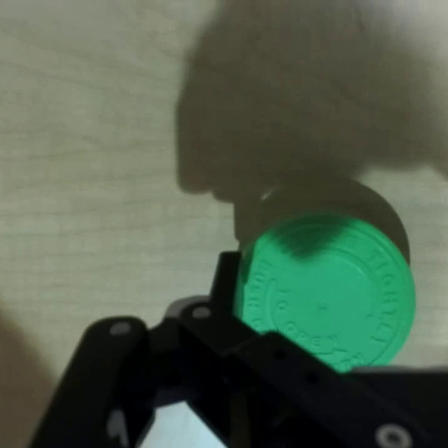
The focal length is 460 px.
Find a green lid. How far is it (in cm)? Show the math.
Pixel: (326, 293)
Edge pixels: (250, 247), (411, 325)
Span in the image = √((411 - 250)² + (325 - 247)²) = 179 px
Real span ≈ 6.8 cm
Depth = focal length × real span / span in the image = 460 × 6.8 / 179 = 17.5 cm
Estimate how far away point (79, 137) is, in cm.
17.6
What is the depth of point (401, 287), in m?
0.171
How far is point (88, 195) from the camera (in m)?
0.181
